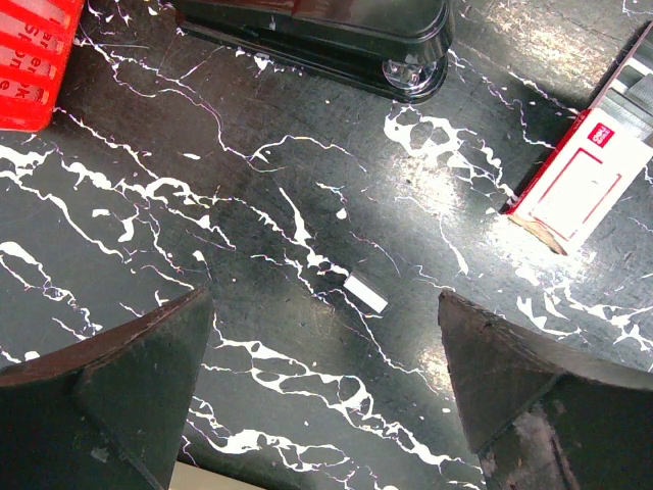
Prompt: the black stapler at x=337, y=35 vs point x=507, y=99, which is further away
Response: point x=507, y=99

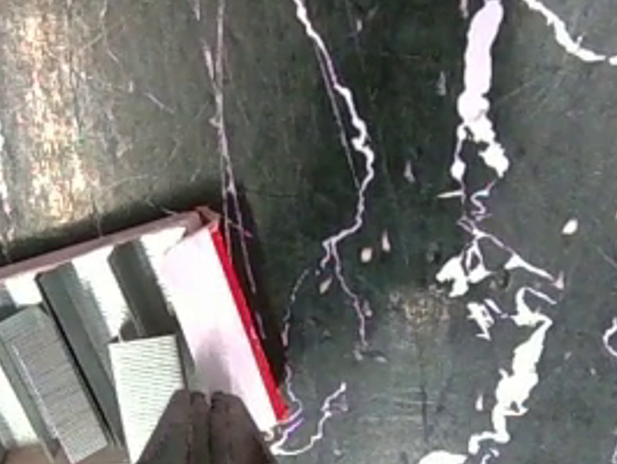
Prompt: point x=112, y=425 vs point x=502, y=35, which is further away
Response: point x=112, y=425

